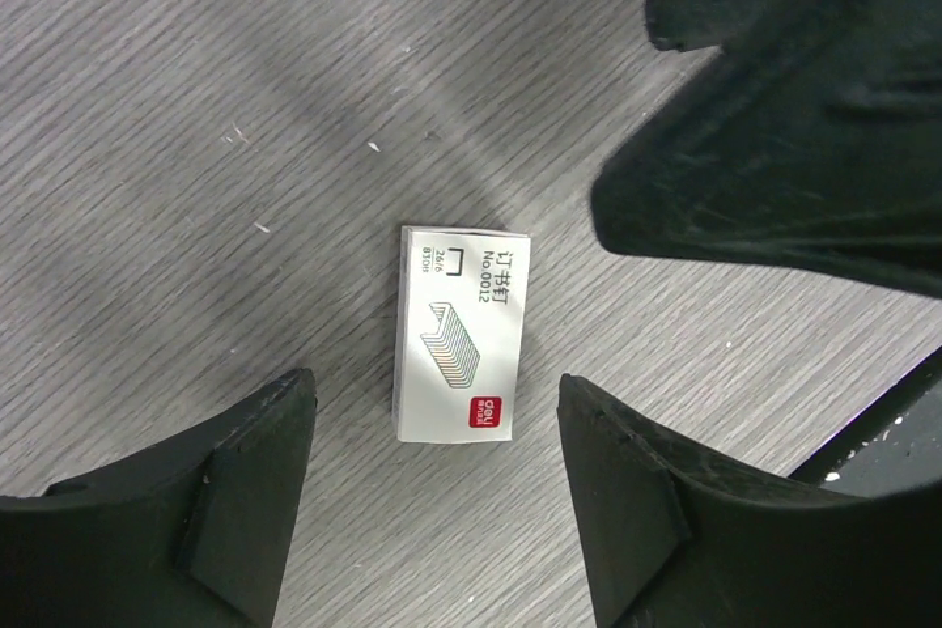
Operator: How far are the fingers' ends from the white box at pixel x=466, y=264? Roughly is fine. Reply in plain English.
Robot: The distance separating the white box at pixel x=466, y=264 from the fingertips is 3 cm.
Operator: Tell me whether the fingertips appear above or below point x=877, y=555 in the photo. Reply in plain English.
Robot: The fingertips appear above point x=877, y=555 in the photo.
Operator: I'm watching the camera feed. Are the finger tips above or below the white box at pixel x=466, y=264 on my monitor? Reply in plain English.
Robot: The finger tips appear below the white box at pixel x=466, y=264 in the image.
